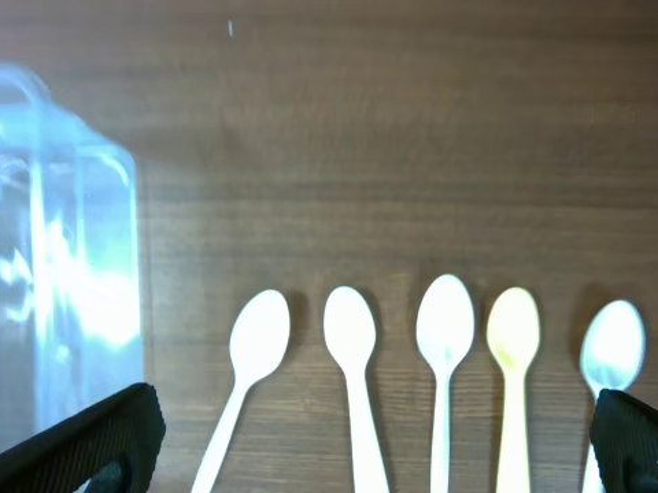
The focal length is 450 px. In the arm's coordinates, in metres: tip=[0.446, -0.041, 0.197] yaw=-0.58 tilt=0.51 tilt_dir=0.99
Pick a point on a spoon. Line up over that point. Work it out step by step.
Spoon: at (262, 327)
Going straight down, the gripper lands at: (376, 322)
Error right in the picture ≈ -0.075 m
Error up in the picture ≈ -0.004 m
Picture right, in the arm's axes = (cos(yaw), sin(yaw)) = (cos(-0.58), sin(-0.58)) = (0.836, -0.548)
Picture up, in the arm's axes = (-sin(yaw), cos(yaw)) = (0.548, 0.836)
Move = error right · picture right + error up · picture up = -0.075 · (0.836, -0.548) + (-0.004) · (0.548, 0.836) = (-0.065, 0.038) m
Goal = tip + move = (0.446, -0.041) + (-0.065, 0.038) = (0.381, -0.003) m
Distance to move = √((-0.065)² + 0.038²) = 0.075 m
Lined up already (within 0.02 m)? 0.075 ≥ 0.02, so no
